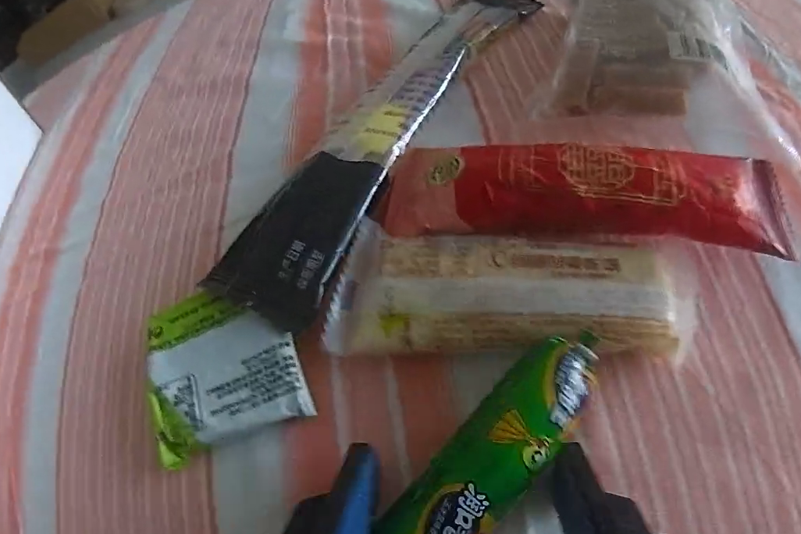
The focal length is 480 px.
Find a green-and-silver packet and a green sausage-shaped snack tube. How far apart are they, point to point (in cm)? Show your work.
Green-and-silver packet: at (226, 386), depth ≈ 12.9 cm
Green sausage-shaped snack tube: at (546, 396), depth ≈ 11.1 cm
Offset across the image ≈ 8.9 cm
Depth offset = 12.9 - 11.1 = 1.8 cm
Straight-line distance = √(offset across the image² + depth offset²) = √(8.9² + 1.8²) = 9.1 cm
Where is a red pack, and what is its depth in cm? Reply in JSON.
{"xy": [583, 201], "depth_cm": 12.7}
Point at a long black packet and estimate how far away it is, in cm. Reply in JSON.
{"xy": [311, 236], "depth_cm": 13.8}
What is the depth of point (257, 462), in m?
0.13
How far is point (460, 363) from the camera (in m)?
0.14
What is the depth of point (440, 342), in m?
0.13
